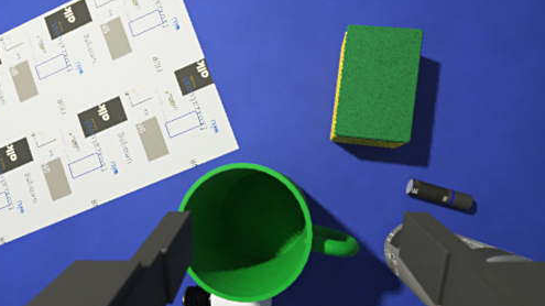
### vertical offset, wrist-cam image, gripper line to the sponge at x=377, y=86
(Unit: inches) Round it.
2 up

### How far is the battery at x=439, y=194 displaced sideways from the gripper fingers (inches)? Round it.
5 right

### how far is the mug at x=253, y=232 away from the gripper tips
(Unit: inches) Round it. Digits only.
7

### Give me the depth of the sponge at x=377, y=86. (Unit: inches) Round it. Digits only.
10

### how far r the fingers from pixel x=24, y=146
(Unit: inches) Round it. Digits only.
13

